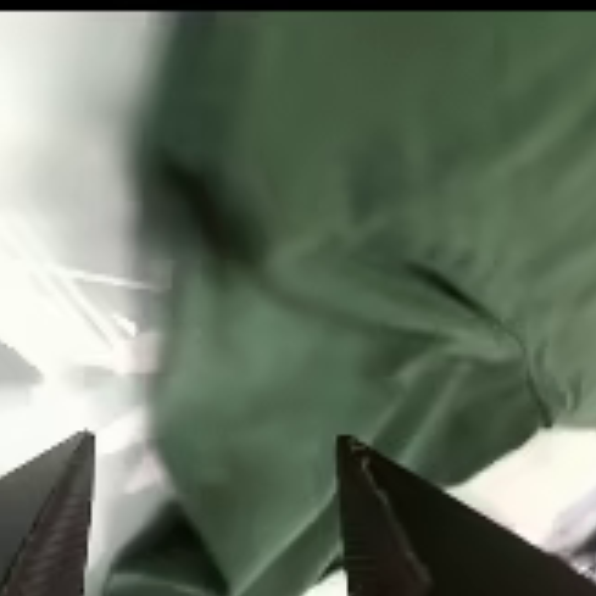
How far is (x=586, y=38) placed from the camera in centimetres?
22.7

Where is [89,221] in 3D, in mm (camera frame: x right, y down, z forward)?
(-36, -13, 149)

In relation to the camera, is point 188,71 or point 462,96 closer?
point 188,71

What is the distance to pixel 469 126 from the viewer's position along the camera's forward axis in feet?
0.705

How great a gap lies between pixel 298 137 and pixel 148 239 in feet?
0.120

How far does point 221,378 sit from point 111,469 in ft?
0.110

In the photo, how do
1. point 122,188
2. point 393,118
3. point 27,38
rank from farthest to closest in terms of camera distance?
point 393,118, point 122,188, point 27,38

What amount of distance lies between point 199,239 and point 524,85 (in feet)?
0.321

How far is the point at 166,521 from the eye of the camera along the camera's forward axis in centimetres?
23.4

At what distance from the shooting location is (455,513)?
0.295 feet

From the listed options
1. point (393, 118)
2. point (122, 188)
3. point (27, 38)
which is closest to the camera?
point (27, 38)

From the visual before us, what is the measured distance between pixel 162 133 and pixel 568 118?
139 mm

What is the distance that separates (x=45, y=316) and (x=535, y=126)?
14.3 cm

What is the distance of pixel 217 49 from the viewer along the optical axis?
14.6 cm

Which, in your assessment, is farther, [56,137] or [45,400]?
[45,400]

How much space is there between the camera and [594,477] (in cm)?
56.8

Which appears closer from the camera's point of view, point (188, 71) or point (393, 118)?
point (188, 71)

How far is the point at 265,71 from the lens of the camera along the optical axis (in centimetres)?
15.7

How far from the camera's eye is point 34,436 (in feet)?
0.574

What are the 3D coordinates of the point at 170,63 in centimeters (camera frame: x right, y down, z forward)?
(-2.1, -3.8, 14.1)

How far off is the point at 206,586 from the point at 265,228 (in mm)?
126

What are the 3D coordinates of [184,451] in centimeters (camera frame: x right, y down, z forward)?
(-2.9, 3.9, 21.9)

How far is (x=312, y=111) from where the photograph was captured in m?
0.172
